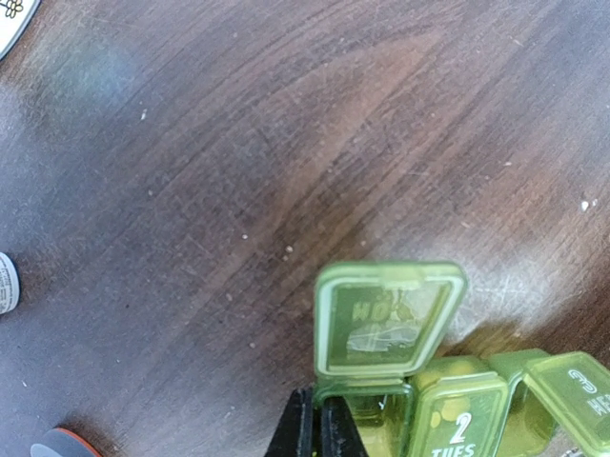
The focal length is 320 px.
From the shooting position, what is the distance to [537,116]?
0.295ft

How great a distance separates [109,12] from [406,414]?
18.6 centimetres

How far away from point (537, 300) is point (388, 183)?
0.071m

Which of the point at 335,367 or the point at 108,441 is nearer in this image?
the point at 335,367

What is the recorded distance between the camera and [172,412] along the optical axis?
10.9 centimetres

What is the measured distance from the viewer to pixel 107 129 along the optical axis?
0.326 feet

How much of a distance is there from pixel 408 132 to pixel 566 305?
0.090 metres

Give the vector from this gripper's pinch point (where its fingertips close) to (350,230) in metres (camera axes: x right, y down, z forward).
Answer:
(0.010, -0.055, 0.005)

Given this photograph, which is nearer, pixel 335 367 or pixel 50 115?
pixel 335 367

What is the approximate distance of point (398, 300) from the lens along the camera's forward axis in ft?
0.199

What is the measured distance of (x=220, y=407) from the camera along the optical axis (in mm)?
107

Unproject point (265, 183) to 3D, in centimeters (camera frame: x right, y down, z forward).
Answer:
(-1.5, -1.7, 9.8)

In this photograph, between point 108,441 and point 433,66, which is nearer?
point 433,66

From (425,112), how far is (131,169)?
0.335 feet

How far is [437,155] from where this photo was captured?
3.70 inches

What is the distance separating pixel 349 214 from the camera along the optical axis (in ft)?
0.320

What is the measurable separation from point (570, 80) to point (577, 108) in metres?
0.011

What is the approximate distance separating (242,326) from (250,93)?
0.251 ft

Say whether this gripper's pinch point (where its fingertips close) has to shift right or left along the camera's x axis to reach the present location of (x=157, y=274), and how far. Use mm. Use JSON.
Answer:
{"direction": "left", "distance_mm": 56}

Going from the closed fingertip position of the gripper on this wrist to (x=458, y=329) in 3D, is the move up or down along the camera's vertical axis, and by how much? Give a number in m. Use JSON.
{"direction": "up", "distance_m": 0.022}

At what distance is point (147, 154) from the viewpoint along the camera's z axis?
3.91 inches

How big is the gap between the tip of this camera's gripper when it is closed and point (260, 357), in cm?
2.5

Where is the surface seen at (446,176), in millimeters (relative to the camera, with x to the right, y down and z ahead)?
(42, -19, 94)

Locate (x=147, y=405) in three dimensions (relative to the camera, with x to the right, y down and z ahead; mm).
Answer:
(-69, 70, 109)

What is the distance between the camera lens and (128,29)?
0.095 metres
